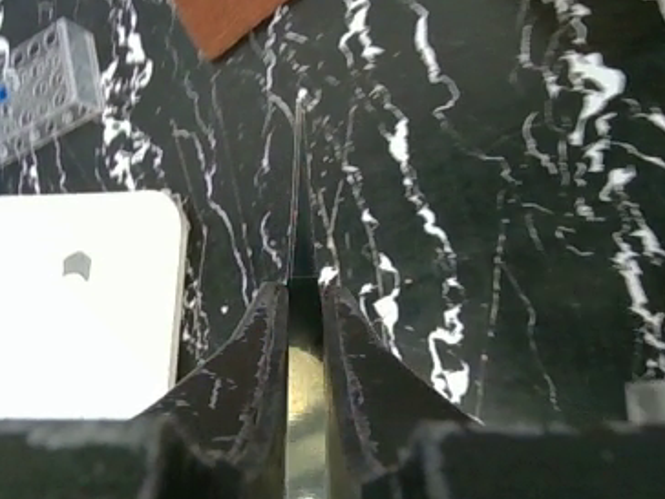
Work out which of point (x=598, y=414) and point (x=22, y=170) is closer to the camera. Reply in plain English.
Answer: It's point (x=598, y=414).
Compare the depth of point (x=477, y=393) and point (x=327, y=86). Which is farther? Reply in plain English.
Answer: Point (x=327, y=86) is further.
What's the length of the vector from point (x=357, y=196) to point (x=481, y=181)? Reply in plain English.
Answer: I get 83 millimetres.
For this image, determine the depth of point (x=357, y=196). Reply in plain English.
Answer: The camera is 478 millimetres from point (x=357, y=196).
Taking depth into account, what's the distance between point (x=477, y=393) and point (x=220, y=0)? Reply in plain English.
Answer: The distance is about 341 millimetres.
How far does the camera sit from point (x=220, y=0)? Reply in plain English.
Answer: Approximately 535 millimetres.
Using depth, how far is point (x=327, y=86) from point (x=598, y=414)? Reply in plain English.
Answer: Straight line: 272 millimetres.
